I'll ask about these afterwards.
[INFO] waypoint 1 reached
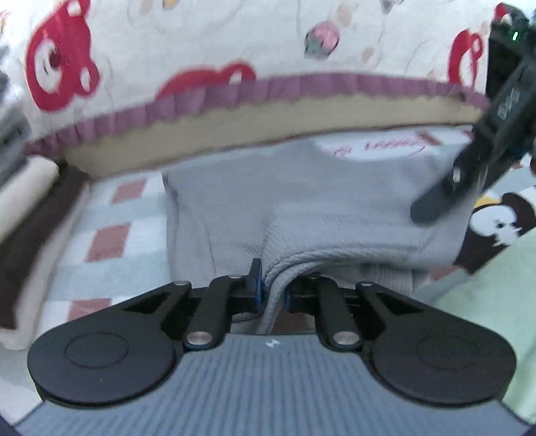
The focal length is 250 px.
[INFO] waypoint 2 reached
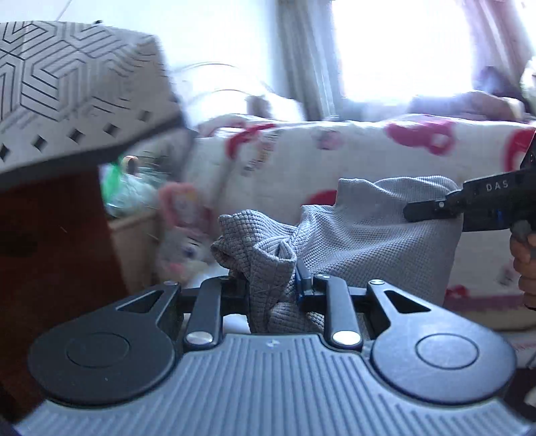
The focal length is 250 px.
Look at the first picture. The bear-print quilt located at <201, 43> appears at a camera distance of 35.7 cm.
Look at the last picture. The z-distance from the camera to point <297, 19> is 198.3 cm.
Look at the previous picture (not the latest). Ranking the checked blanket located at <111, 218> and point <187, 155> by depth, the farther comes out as point <187, 155>.
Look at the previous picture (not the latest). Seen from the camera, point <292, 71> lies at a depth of 41.7 cm.
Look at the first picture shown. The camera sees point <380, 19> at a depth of 36.5 cm.
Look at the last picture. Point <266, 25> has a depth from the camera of 176.9 cm.
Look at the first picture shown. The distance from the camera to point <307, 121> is 48.5 cm.
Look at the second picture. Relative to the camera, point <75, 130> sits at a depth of 22.5 cm.
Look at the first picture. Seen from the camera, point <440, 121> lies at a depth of 53.2 cm.
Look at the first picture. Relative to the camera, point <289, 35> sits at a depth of 37.5 cm.
